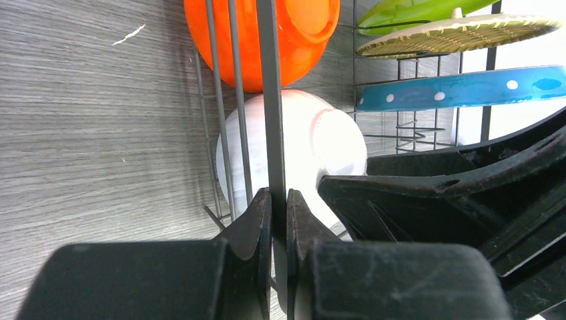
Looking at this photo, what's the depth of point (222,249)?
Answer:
0.038 meters
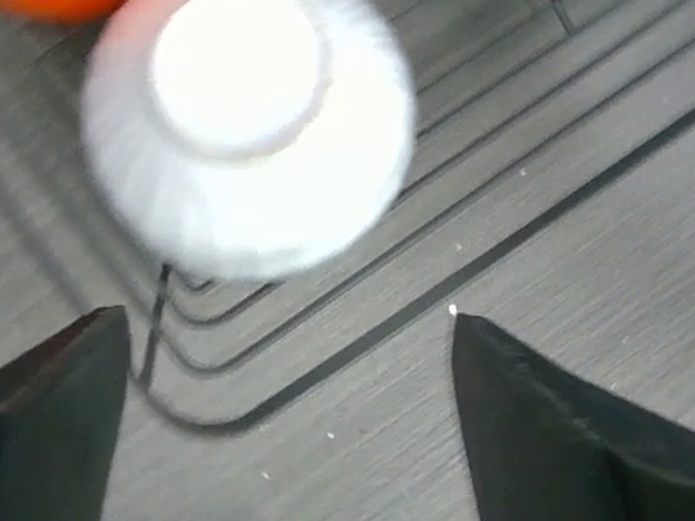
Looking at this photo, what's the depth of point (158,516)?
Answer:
0.340 meters
